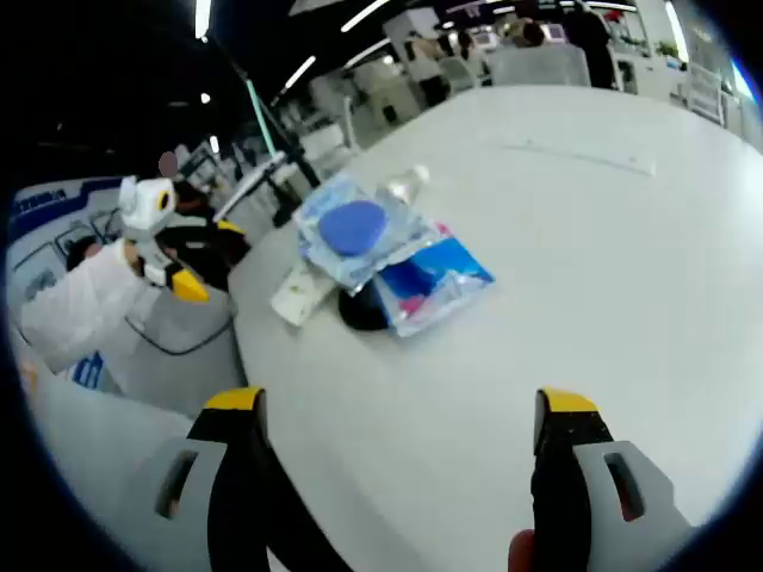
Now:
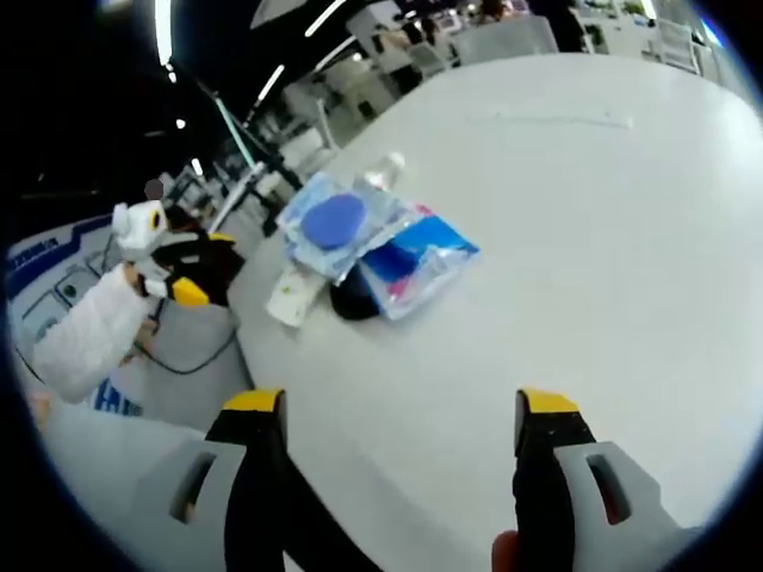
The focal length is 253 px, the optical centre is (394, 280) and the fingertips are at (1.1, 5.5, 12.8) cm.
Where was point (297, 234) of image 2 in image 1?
[313, 233]
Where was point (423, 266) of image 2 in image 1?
[441, 289]
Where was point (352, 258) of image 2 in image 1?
[370, 270]
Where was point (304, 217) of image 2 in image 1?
[322, 217]
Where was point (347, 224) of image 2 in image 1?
[367, 233]
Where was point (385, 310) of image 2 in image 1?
[395, 326]
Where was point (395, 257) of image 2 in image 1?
[412, 275]
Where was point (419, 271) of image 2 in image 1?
[435, 293]
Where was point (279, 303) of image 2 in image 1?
[285, 301]
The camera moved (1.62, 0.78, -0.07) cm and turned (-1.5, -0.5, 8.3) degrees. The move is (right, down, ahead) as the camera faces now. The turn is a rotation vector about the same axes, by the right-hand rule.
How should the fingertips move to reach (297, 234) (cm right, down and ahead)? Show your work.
In image 1: (313, 233)
Lens distortion: too large to triangulate
Depth ≈ 30.1 cm
Right of the camera ≈ -12.3 cm
Down from the camera ≈ -5.9 cm
Offset = (right, down, depth) - fingertips = (-12.3, -5.9, 30.1) - (1.1, 5.5, 12.8) = (-13.4, -11.4, 17.3) cm
Is that point where the fingertips would close? no
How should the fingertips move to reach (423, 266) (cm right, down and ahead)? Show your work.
In image 1: (441, 289)
Lens distortion: small
Corrected for the turn = (441, 289) rotated by (1.5, 0.5, -8.3) degrees = (444, 275)
Shift in x = 444 - 423 = 21 px
Pixels from centre = 444 - 394 = 50 px
Depth = (focal length * move right - pixels from centre * move ahead) / shift = (253 * 1.62 - 50 * (-0.07)) / 21 = (409.86 - (-3.5)) / 21 = 413.36 / 21 = 19.7 cm
Right of the camera = (x - centre x) * depth / focal length = (423 - 394) * 19.7 / 253 = 2.3 cm
Down from the camera = (y - centre y) * depth / focal length = (266 - 280) * 19.7 / 253 = -1.1 cm
Offset = (right, down, depth) - fingertips = (2.3, -1.1, 19.7) - (1.1, 5.5, 12.8) = (1.2, -6.6, 6.9) cm
Is that point where the fingertips would close? no
